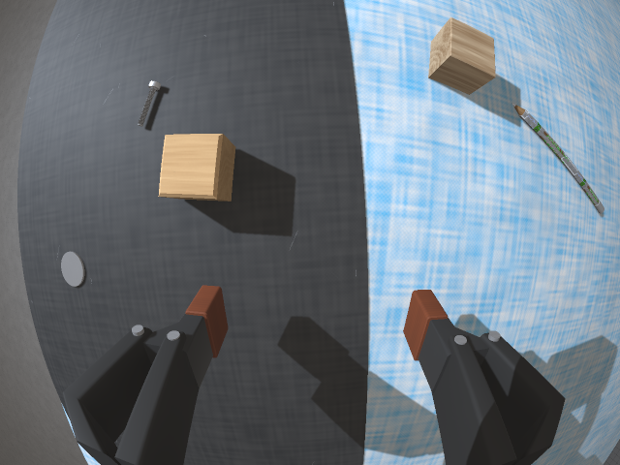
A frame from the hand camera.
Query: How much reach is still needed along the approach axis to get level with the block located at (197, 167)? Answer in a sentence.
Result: Along the gripper's pointing direction, the block located at (197, 167) lies ahead of the fingertips by 0.7 in.
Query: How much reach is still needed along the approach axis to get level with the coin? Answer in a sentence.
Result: Along the gripper's pointing direction, the coin lies ahead of the fingertips by 0.9 in.
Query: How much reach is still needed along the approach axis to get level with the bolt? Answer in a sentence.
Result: Along the gripper's pointing direction, the bolt lies ahead of the fingertips by 2.1 in.
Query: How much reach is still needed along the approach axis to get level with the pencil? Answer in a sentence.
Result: Along the gripper's pointing direction, the pencil lies ahead of the fingertips by 2.5 in.
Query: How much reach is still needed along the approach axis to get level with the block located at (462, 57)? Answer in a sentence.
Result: Along the gripper's pointing direction, the block located at (462, 57) lies ahead of the fingertips by 1.7 in.
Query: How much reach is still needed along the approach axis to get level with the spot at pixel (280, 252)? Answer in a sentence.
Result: Along the gripper's pointing direction, the spot at pixel (280, 252) lies ahead of the fingertips by 1.4 in.
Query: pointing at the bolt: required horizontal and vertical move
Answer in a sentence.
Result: For a straight-on approach to the bolt, shift the end effector 3.9 in left and 4.0 in up.
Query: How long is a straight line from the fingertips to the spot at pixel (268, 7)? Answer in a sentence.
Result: From the fingertips, the distance to the spot at pixel (268, 7) comes to 7.2 in.
